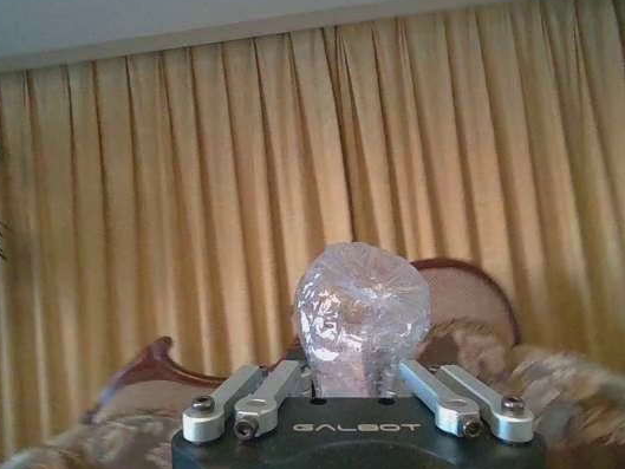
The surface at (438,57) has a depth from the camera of 7.9 ft.
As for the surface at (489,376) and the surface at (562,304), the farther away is the surface at (562,304).
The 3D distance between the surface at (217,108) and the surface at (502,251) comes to 5.3 ft.
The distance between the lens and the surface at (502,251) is 7.5 ft.
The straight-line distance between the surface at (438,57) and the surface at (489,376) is 5.6 ft.
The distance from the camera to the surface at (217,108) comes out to 8.0 ft.
